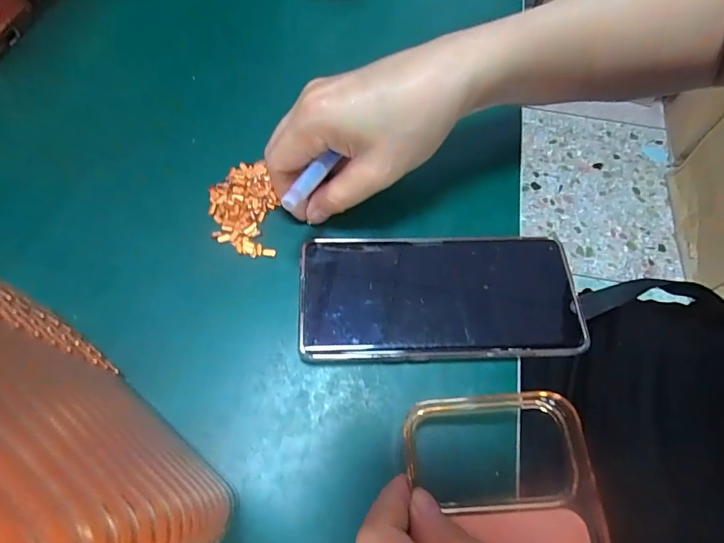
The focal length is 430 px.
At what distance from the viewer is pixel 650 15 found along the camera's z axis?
0.250 m

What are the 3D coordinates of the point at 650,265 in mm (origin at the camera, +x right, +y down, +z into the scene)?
(807, -18, 1208)

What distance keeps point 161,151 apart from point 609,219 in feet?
4.222

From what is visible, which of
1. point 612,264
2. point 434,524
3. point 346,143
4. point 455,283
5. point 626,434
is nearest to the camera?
point 434,524

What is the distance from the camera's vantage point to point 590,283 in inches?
45.56

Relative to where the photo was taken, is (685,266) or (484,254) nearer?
(484,254)

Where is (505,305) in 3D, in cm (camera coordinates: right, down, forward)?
(8.3, 2.0, 25.0)

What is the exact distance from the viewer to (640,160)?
4.549ft

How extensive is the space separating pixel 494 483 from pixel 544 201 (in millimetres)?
1199

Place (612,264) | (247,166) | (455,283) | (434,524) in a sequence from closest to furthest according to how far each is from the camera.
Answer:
1. (434,524)
2. (455,283)
3. (247,166)
4. (612,264)

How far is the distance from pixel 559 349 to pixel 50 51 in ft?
1.479

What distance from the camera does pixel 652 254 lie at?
1229mm

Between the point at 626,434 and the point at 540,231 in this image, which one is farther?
the point at 540,231

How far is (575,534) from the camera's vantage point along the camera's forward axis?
188mm

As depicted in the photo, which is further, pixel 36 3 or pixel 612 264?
pixel 612 264

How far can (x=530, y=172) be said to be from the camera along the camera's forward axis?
1.311 metres

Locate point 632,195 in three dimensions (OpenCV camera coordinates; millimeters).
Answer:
(843, -237, 1344)

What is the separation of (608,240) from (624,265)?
0.284 ft

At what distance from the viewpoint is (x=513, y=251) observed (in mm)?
267

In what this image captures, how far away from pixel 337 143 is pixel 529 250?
0.134 m

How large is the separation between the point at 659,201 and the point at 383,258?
1429 mm

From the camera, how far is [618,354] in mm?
369

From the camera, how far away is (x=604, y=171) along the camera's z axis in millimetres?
1363
